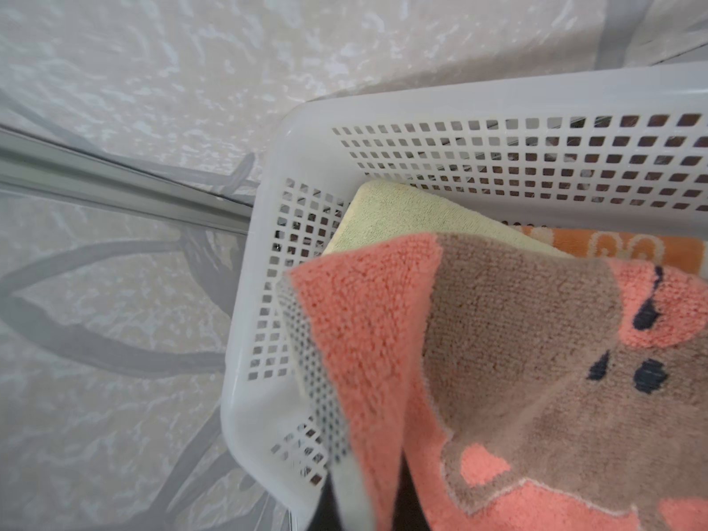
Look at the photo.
Q: So which is further, the pink bear towel at (549, 367) or the point at (363, 490)?
A: The pink bear towel at (549, 367)
Q: please estimate depth for the yellow towel at (410, 211)
Answer in centimetres.
A: Around 24.7 centimetres
Q: depth from camera for the point at (657, 429)
Answer in centimetres.
A: Around 10.6 centimetres
Q: Does the gap between the lens and the point at (533, 468) exceed 30 centimetres?
A: No
Q: Which one is deeper in the image, the point at (148, 500) or the point at (511, 135)?
A: The point at (148, 500)
